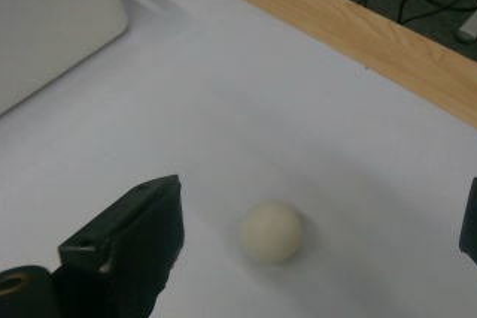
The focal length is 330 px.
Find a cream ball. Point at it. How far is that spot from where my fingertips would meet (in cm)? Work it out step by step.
Where the fingertips would meet: at (314, 193), depth: about 11.2 cm
Cream ball: at (270, 232), depth: about 20.1 cm
Forward = object depth - fingertip depth = 20.1 - 11.2 = 8.9 cm
Right of the fingertips: about -2.0 cm
Down from the fingertips: about 2.9 cm
Total distance = sqrt(forward^2 + right^2 + down^2) = sqrt(8.9^2 + (-2.0)^2 + 2.9^2) = 9.6 cm
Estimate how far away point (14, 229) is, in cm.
23.7
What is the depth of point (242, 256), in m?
0.230
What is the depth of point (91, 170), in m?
0.258
